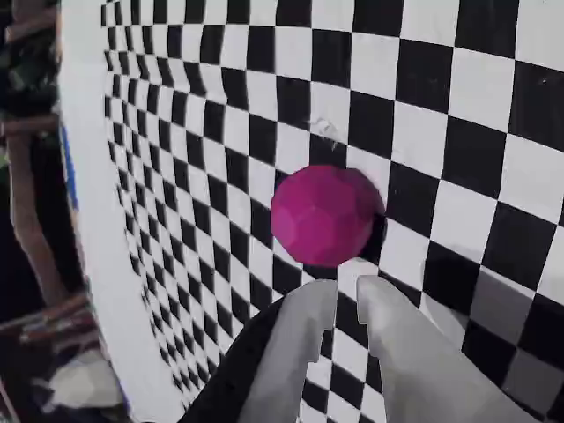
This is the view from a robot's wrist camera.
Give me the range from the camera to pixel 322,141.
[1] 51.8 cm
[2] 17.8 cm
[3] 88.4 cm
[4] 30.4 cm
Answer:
[2] 17.8 cm
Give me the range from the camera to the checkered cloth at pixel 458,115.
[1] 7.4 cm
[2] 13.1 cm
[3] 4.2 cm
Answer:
[2] 13.1 cm
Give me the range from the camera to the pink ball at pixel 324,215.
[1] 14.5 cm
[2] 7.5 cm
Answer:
[1] 14.5 cm
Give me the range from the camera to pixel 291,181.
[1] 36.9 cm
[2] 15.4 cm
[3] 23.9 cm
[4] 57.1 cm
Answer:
[2] 15.4 cm
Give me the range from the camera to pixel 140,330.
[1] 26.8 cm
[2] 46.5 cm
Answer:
[2] 46.5 cm
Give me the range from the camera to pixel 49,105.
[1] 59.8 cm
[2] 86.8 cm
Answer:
[2] 86.8 cm
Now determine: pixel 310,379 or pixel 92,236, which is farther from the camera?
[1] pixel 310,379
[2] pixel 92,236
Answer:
[2] pixel 92,236
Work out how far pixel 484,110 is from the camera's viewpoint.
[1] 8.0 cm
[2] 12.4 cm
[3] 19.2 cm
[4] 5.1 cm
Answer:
[2] 12.4 cm
